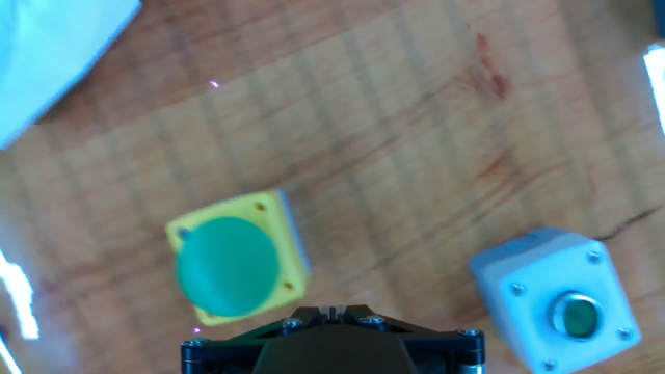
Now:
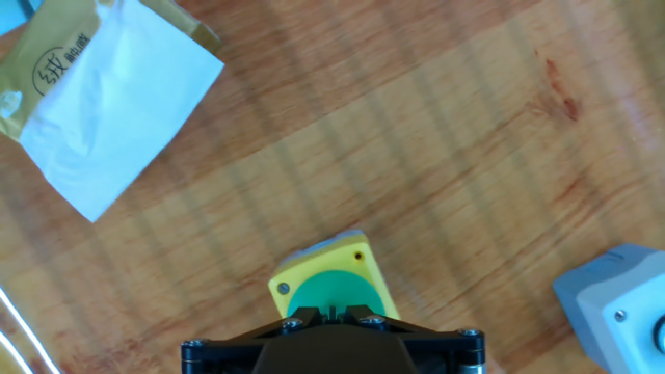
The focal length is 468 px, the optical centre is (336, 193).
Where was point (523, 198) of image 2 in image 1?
[445, 172]
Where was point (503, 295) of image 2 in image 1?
[418, 267]
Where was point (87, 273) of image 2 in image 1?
[7, 209]
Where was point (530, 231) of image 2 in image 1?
[450, 205]
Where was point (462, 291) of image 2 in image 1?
[379, 260]
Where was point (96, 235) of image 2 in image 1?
[16, 170]
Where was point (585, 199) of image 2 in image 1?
[507, 178]
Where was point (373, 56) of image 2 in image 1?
[306, 16]
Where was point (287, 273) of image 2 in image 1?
[187, 218]
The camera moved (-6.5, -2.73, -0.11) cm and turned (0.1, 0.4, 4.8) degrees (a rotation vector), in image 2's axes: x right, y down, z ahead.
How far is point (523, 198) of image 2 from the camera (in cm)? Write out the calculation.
Same point in image 1: (445, 172)
Lens distortion: small
Without the rotation = (445, 172) rotated by (-0.1, -0.4, -4.8) degrees = (439, 164)
Parallax in x = 439 - 523 = -84 px
Pixels from centre = 439 - 336 = 103 px
Depth = (focal length · move right - pixels from centre · move ahead) / parallax = (468 · (-6.5) - 103 · (-0.11)) / (-84) = (-3042 - (-11.33)) / (-84) = -3030.67 / (-84) = 36.1 cm
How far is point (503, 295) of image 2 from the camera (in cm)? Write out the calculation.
Same point in image 1: (418, 267)
Lens distortion: small
Without the rotation = (418, 267) rotated by (-0.1, -0.4, -4.8) degrees = (421, 261)
Parallax in x = 421 - 503 = -82 px
Pixels from centre = 421 - 336 = 85 px
Depth = (focal length · move right - pixels from centre · move ahead) / parallax = (468 · (-6.5) - 85 · (-0.11)) / (-82) = (-3042 - (-9.35)) / (-82) = -3032.65 / (-82) = 37.0 cm
